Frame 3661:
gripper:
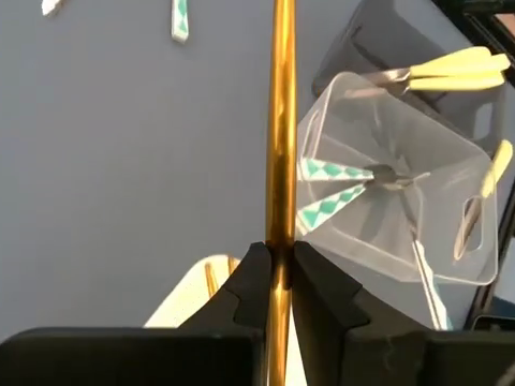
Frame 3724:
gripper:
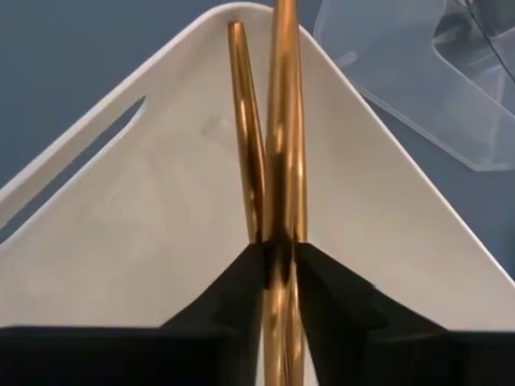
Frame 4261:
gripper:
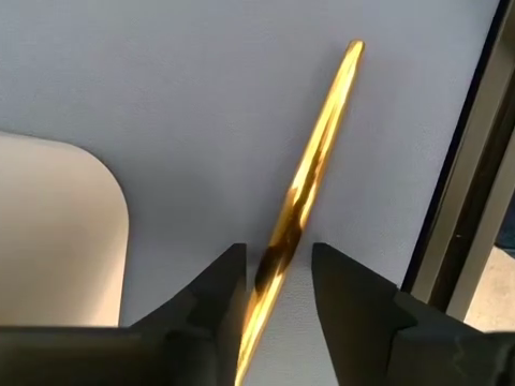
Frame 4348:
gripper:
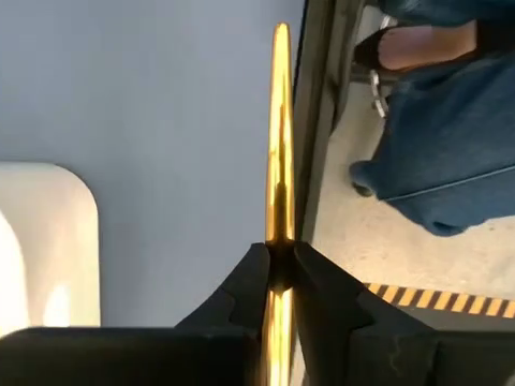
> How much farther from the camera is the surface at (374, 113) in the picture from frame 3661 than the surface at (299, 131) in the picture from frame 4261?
24.4 centimeters
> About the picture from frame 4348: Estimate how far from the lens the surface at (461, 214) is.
around 35.4 centimeters
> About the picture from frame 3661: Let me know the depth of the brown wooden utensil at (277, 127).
around 9.3 centimeters
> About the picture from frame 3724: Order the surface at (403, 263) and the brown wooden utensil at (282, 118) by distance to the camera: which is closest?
the brown wooden utensil at (282, 118)
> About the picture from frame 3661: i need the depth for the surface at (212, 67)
around 35.4 centimeters
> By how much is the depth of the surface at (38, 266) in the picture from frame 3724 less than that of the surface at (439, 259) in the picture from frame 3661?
24.1 centimeters
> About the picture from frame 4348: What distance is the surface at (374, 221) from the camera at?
around 103.4 centimeters
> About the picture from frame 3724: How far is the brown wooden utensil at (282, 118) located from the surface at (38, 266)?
around 11.0 centimeters
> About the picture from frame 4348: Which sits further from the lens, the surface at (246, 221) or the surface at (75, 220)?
the surface at (246, 221)
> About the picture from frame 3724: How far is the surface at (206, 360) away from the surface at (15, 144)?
around 13.6 centimeters
